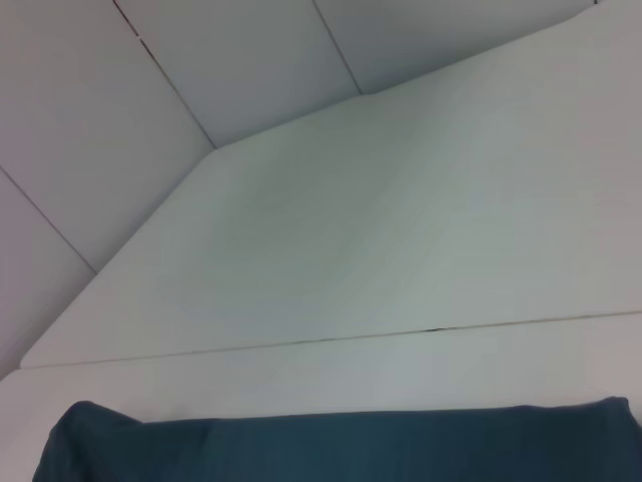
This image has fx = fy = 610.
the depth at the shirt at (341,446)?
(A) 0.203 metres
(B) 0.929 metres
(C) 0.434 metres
C
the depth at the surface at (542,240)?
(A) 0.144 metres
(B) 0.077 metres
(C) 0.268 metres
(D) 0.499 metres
D
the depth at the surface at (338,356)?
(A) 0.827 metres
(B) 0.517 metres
B
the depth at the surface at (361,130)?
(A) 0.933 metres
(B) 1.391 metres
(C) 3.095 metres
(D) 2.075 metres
A
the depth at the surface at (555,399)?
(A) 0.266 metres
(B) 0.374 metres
B
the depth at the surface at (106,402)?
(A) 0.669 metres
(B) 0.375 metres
A
